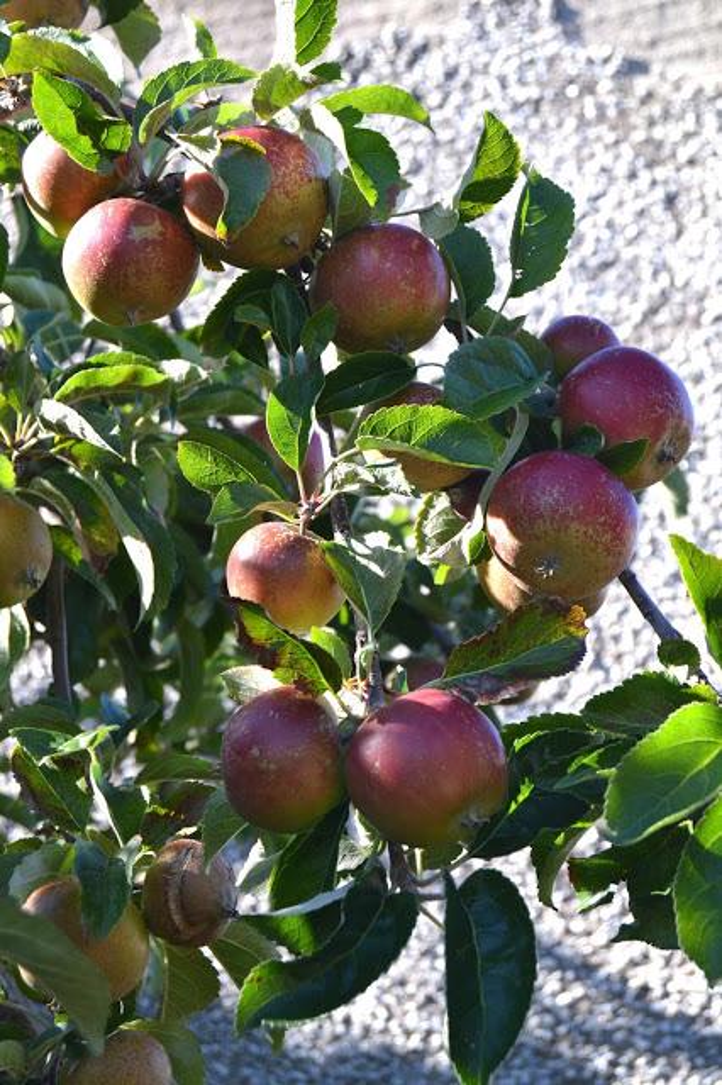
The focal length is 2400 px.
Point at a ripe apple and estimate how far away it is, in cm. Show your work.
Position in the image: (427, 768)
Endpoints: (346, 775), (505, 763)
Size in the image = sqrt((505 - 346)**2 + (775 - 763)**2) = 159 px
Physical size ~ 6.8 cm
Distance from the camera = focal length * physical size / size in the image = 2400 * 6.8 / 159 = 102.6 cm
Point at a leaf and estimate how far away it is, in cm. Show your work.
Position in the image: (333, 962)
Endpoints: (238, 1028), (416, 902)
Size in the image = sqrt((416 - 238)**2 + (1028 - 902)**2) = 218 px
Physical size ~ 9.5 cm
Distance from the camera = focal length * physical size / size in the image = 2400 * 9.5 / 218 = 104.6 cm
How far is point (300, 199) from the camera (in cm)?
116.4
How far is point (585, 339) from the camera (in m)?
1.23
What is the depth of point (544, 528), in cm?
111.0
